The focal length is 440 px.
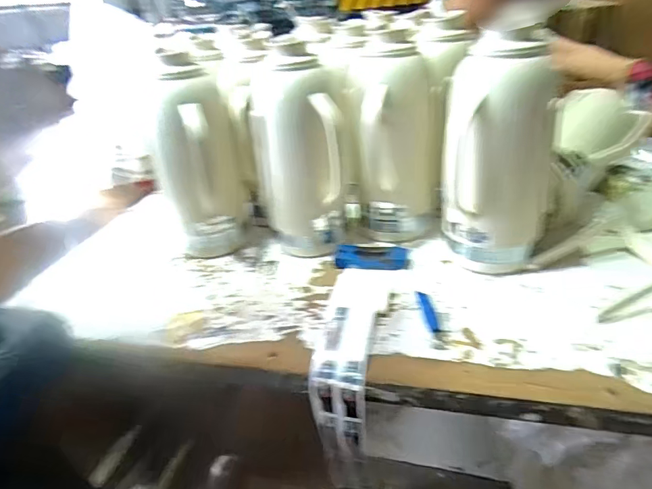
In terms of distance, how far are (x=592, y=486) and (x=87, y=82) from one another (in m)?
1.932

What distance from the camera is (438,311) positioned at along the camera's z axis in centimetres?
67.2

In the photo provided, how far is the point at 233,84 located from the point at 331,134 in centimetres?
26.1

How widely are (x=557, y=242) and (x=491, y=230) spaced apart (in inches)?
6.35

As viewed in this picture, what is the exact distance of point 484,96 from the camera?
626 mm

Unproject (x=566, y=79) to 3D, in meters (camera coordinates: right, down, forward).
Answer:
(0.717, -0.493, 1.313)

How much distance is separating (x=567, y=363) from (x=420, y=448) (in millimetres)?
544

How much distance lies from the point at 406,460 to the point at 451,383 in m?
0.534

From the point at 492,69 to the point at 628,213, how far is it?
0.406 m

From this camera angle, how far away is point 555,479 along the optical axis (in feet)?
2.365

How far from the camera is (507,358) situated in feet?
1.878

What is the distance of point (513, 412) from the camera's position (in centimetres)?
54.7

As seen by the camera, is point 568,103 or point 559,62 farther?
point 559,62

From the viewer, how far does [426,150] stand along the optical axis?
81.9cm

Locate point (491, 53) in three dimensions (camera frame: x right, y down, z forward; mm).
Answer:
(235, -271, 624)

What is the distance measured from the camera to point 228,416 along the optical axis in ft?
4.319

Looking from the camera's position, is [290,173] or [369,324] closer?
[369,324]

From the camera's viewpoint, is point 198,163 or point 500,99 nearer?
point 500,99

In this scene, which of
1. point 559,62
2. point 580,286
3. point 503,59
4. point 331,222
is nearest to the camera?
point 503,59

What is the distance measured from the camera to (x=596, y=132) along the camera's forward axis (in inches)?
32.46

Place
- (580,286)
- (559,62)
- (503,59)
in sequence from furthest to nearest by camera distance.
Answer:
1. (559,62)
2. (580,286)
3. (503,59)

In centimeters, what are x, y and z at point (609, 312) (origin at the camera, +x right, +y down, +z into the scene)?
(39.9, 9.6, 62.1)

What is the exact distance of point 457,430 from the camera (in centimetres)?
97.4
